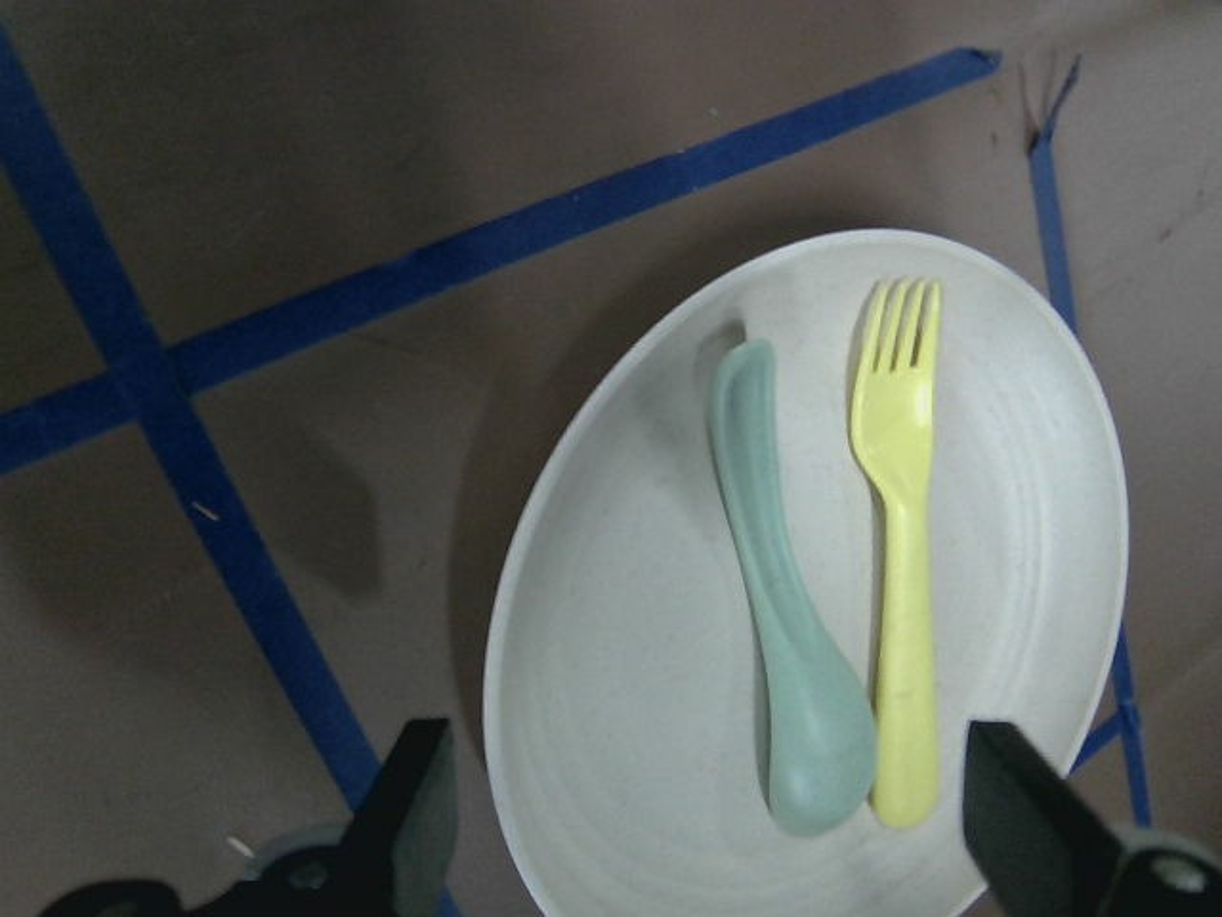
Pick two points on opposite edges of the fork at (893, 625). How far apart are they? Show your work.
Actual span ≈ 15.9 cm
Opposite edges: (893, 826), (895, 281)
Apparent span = √((895 − 893)² + (826 − 281)²) = 545 px
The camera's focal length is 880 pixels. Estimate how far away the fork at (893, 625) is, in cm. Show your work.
Depth = focal length × actual span ÷ apparent span = 880 × 15.9 ÷ 545 = 25.7 cm
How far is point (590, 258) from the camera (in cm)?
20.5
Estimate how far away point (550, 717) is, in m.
0.215
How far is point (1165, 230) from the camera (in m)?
0.297
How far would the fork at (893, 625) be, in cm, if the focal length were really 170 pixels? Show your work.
Depth = focal length × actual span ÷ apparent span = 170 × 15.9 ÷ 545 = 5.0 cm
